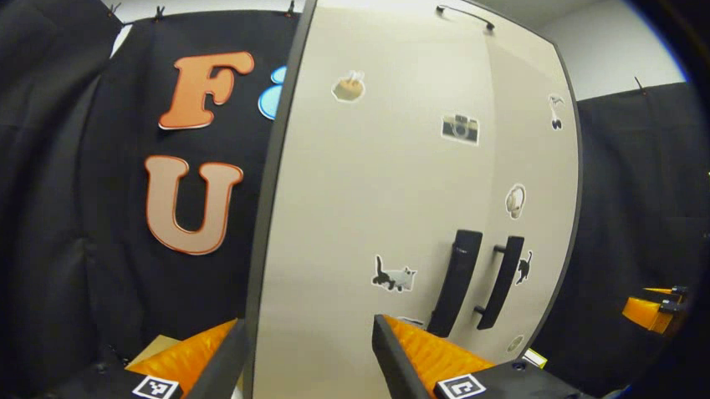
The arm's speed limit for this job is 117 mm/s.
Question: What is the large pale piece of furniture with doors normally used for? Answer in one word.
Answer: Storage

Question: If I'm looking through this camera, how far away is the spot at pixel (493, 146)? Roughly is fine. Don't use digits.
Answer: thirty-four centimetres

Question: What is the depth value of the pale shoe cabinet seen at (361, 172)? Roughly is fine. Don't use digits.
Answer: thirty centimetres

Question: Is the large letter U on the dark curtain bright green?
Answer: No, the letter U is a pinkish-orange colour, not green.

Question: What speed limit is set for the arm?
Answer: 117 mm/s

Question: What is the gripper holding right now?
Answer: Nothing, it looks empty

